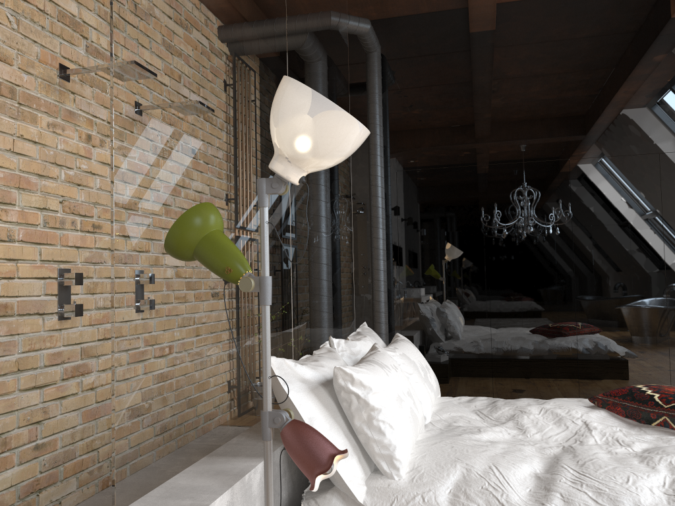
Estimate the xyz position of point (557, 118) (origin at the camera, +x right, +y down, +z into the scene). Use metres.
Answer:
(1.80, -1.10, 4.77)

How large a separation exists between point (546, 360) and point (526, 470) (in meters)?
2.89

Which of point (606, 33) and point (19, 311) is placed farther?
point (606, 33)

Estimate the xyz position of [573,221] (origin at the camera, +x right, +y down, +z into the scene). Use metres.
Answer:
(1.90, -0.25, 4.70)

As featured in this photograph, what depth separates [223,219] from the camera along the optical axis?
2113 millimetres

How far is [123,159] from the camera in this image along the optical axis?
153cm

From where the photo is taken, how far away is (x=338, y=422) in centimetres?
197

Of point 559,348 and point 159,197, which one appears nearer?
point 159,197

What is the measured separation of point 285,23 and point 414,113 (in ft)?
7.76

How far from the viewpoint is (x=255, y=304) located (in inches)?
93.6

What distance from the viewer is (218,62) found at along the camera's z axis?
6.93 feet

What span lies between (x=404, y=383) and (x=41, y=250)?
5.71ft

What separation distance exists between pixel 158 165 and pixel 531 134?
12.6 ft

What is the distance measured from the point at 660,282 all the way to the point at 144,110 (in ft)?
13.9

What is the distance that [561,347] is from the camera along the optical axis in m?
4.69

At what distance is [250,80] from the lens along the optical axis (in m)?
2.40

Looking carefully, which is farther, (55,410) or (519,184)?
(519,184)

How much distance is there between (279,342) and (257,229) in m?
0.55

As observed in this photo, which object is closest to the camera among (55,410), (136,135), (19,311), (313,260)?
(136,135)

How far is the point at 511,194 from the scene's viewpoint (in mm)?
4830

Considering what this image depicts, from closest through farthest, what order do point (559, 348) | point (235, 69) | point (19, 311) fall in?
point (235, 69) < point (19, 311) < point (559, 348)

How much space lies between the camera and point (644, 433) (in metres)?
2.53

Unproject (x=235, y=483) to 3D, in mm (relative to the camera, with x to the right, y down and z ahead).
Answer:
(-287, 650, 1645)
